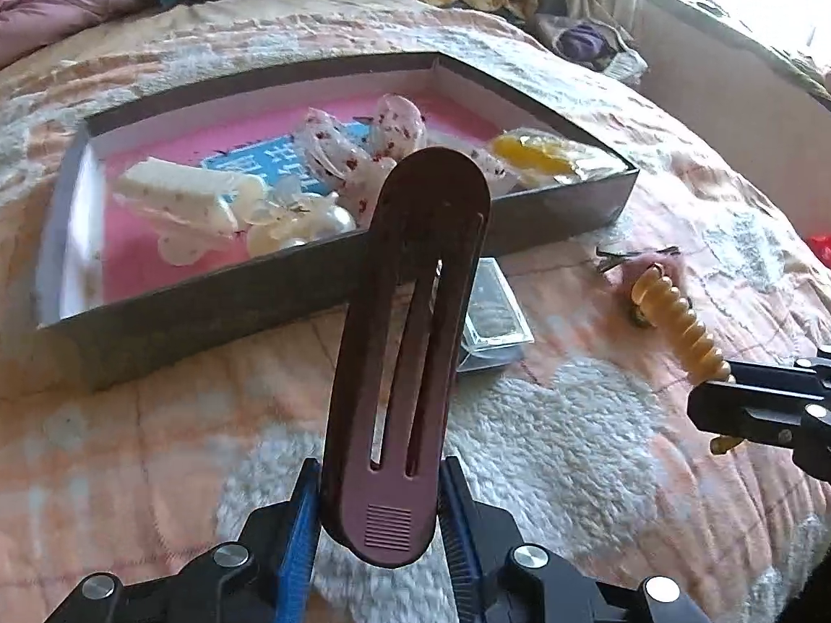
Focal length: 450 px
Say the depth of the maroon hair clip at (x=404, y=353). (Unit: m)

0.117 metres, roughly.

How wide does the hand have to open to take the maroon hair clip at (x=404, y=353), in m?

Just about 0.031 metres.

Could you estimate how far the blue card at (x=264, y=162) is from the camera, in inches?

The blue card at (x=264, y=162) sits about 9.5 inches away.

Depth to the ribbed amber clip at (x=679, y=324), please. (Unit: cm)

The camera is 13.4 centimetres from the ribbed amber clip at (x=679, y=324).

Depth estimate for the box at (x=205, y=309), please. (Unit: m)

That's 0.147 metres.

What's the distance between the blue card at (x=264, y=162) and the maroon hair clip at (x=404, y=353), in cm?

Approximately 18.8 centimetres.

